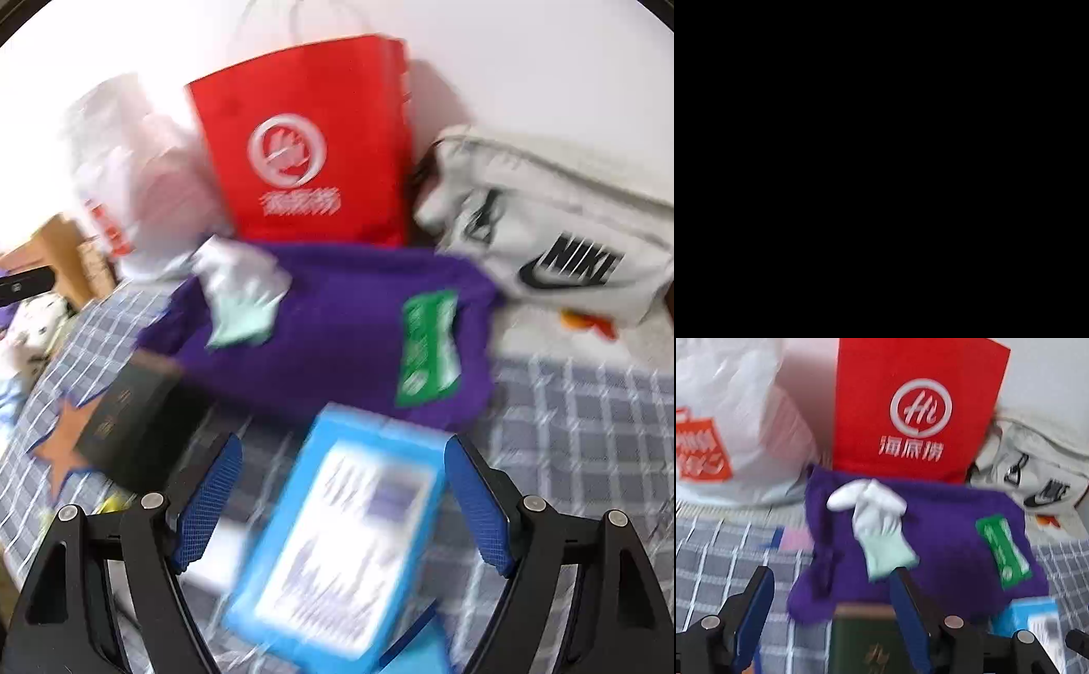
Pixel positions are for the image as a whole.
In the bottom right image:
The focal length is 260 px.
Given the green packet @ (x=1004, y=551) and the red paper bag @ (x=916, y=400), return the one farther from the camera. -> the green packet
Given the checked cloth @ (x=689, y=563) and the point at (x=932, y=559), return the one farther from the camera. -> the point at (x=932, y=559)
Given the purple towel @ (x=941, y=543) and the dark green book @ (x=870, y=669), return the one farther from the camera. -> the purple towel
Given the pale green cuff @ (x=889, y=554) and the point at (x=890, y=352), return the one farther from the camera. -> the pale green cuff @ (x=889, y=554)
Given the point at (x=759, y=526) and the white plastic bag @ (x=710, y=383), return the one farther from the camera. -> the point at (x=759, y=526)
